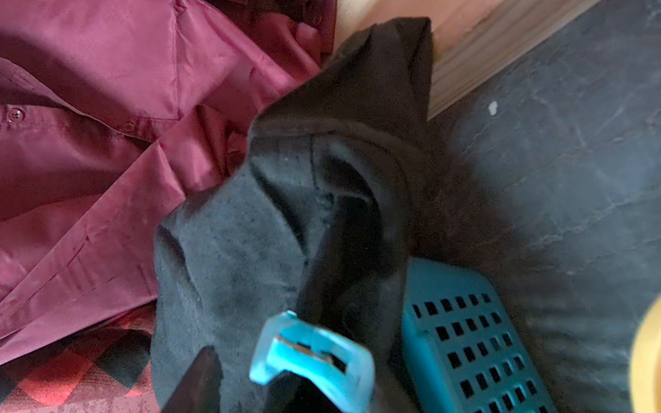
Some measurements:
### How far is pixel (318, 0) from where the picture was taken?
35.0 cm.

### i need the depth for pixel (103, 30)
29.3 cm.

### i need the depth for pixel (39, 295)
22.0 cm.

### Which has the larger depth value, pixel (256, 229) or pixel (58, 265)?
Pixel (58, 265).

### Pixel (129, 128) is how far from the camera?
32.4 cm.

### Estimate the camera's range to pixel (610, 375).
19.7 cm.

